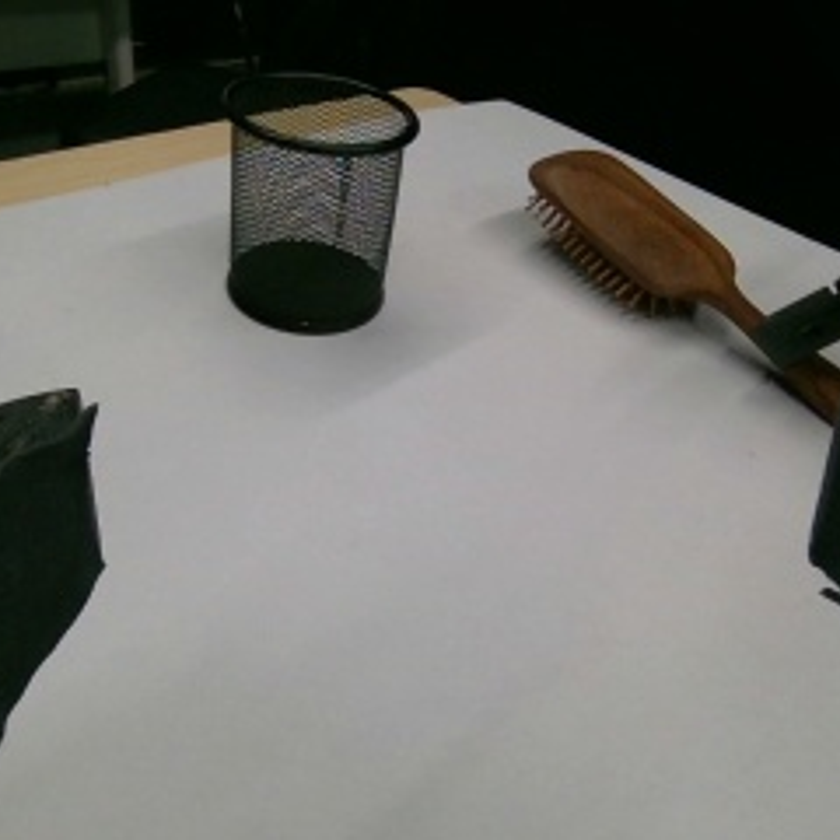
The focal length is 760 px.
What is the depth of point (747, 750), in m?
0.248
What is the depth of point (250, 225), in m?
0.350
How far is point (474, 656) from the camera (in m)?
0.259
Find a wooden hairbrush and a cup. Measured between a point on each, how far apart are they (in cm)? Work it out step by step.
Wooden hairbrush: pixel (649, 257), depth: about 42.1 cm
Cup: pixel (316, 299), depth: about 36.8 cm
Gap across the image: about 18.1 cm
Depth gap = 42.1 - 36.8 = 5.3 cm
Straight-line distance = sqrt(gap across the image^2 + depth gap^2) = sqrt(18.1^2 + 5.3^2) = 18.9 cm
